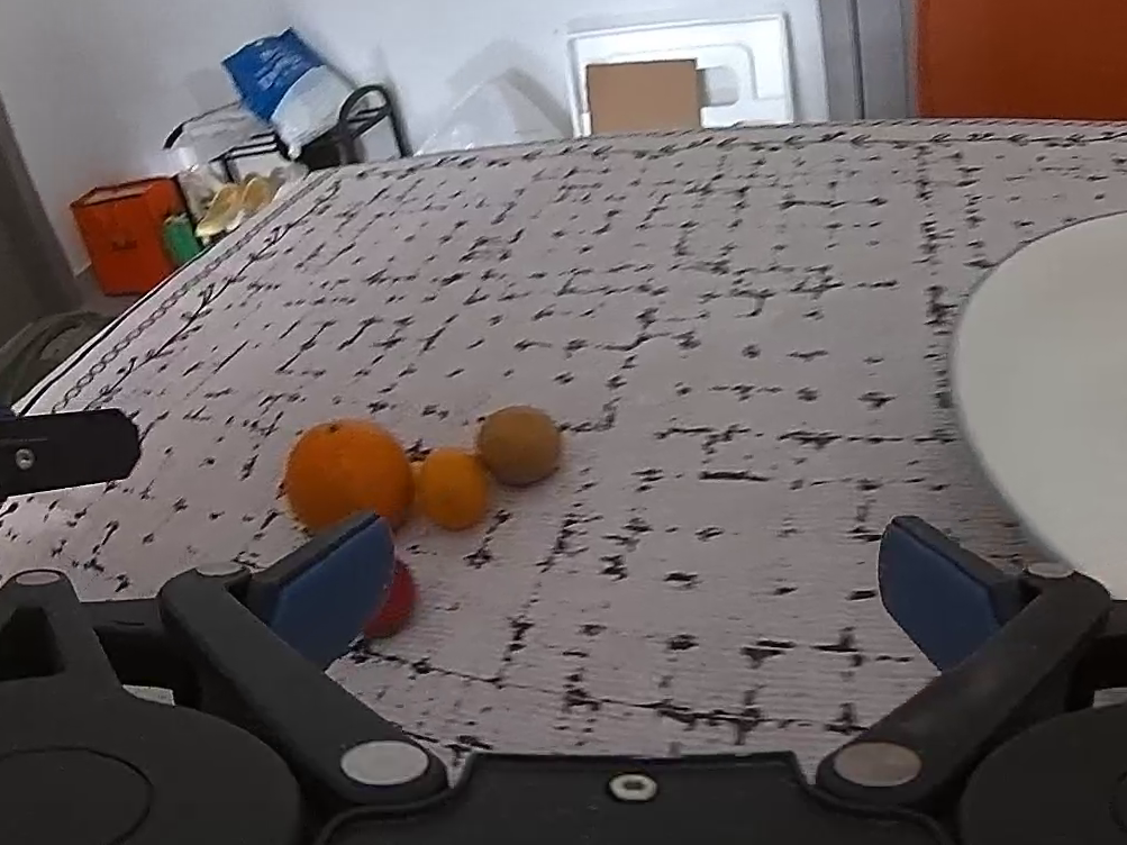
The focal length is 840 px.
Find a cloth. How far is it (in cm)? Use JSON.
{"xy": [730, 317], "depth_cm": 31.6}
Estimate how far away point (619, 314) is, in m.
0.333
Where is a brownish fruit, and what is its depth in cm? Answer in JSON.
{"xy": [518, 439], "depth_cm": 25.7}
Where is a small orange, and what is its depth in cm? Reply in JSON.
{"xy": [343, 470], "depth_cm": 23.8}
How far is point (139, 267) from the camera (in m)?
2.224
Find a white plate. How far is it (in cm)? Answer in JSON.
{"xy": [1092, 347], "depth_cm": 24.5}
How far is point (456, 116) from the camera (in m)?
1.687
